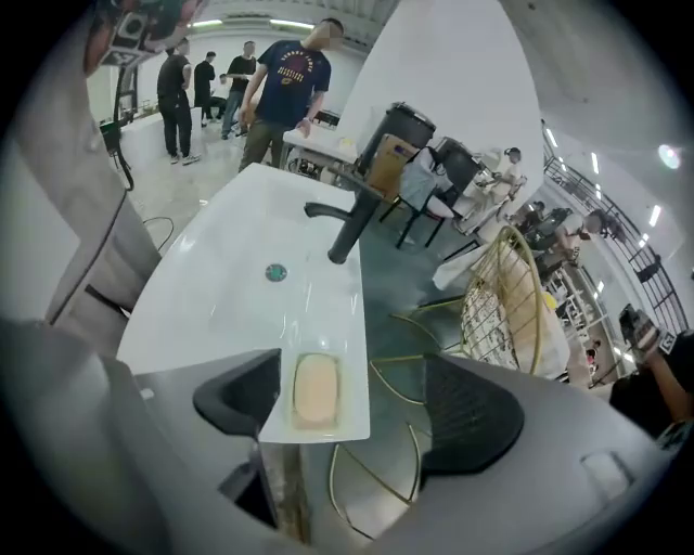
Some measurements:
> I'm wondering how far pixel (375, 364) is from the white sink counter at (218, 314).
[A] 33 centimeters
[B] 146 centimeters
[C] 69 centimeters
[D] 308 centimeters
C
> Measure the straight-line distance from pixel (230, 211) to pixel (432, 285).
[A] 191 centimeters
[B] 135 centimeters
B
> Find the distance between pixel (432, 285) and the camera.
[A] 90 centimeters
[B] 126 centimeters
B
